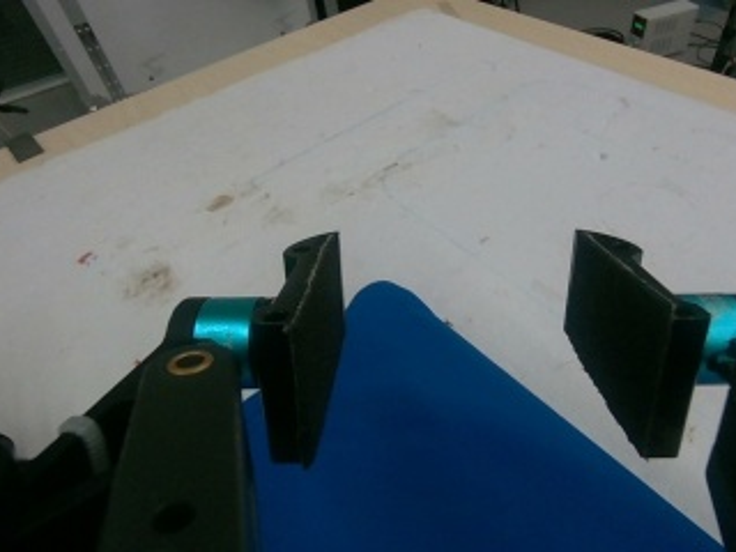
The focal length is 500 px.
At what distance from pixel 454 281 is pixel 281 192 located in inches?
5.10

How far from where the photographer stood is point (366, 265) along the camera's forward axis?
0.257 m

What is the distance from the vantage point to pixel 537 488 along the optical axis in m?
0.167

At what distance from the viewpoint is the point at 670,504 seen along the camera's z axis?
0.153m

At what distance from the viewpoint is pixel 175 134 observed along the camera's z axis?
0.379 m

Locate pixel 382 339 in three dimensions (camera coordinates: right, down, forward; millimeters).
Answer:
(7, 27, 218)

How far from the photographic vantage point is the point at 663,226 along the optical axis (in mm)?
244

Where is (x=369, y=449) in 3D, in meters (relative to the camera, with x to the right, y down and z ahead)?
(0.001, 0.064, 0.186)

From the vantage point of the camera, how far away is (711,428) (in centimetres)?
17.3

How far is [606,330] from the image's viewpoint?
93mm

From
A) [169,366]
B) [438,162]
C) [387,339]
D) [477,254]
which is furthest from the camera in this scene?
[438,162]

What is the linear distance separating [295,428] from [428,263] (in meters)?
0.180

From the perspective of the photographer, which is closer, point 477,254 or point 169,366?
point 169,366

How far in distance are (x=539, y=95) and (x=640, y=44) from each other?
1.634 m

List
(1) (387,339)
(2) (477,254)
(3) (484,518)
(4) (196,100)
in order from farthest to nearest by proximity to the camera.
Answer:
(4) (196,100) → (2) (477,254) → (1) (387,339) → (3) (484,518)

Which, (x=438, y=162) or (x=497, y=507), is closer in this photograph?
(x=497, y=507)

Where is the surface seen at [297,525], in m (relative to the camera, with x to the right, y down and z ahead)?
(-0.024, 0.085, 0.172)

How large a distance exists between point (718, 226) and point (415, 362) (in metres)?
0.171

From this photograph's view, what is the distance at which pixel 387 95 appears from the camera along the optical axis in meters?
0.376

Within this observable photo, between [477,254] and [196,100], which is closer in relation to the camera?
[477,254]

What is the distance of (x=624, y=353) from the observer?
87 mm

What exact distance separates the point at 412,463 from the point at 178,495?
141 mm

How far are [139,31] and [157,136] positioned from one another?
1253 millimetres
